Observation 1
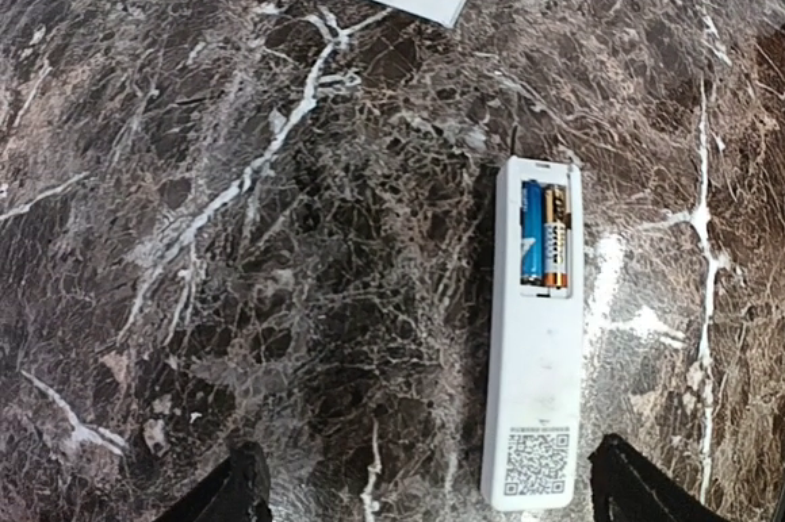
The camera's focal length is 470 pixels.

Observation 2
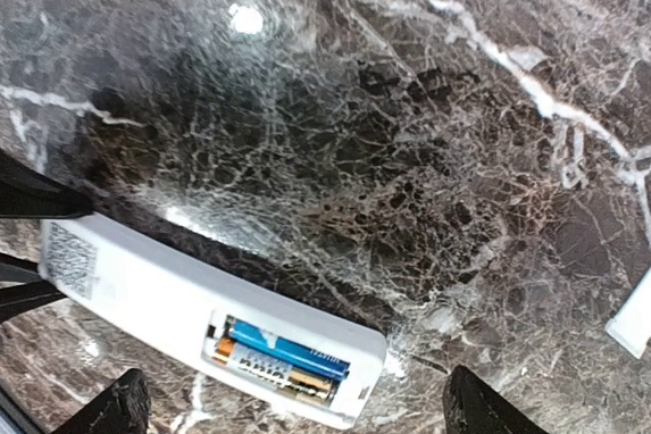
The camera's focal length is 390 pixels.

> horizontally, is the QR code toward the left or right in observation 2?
left
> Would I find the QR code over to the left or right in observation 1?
right
